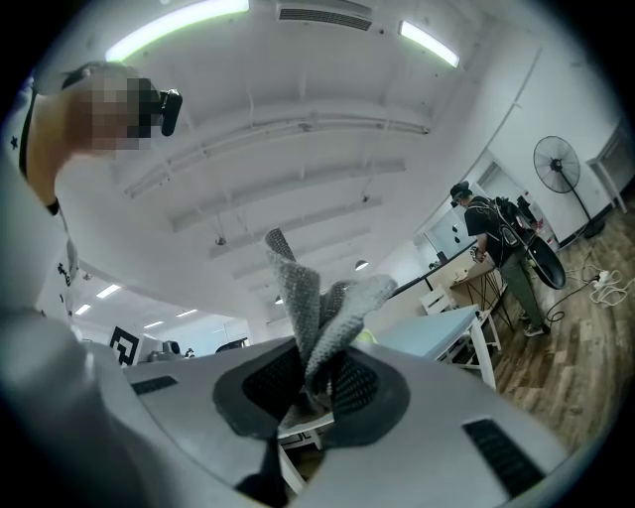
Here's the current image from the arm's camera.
how about point (239, 261), is it farther than 2 metres from the camera
(Y/N) Y.
Quick one: depth of point (428, 268)? No need to be exact. 4.3 metres.
How far apart, point to point, are point (197, 266) and point (367, 178)? No need to be exact. 4.8 metres.
